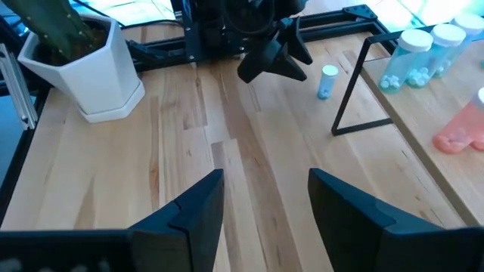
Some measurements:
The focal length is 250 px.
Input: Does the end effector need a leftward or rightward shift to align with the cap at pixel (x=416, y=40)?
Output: Hmm, right.
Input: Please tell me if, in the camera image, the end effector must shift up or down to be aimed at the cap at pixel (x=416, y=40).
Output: Looks like up.
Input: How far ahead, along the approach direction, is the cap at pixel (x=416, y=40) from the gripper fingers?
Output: About 0.141 m, forward only.
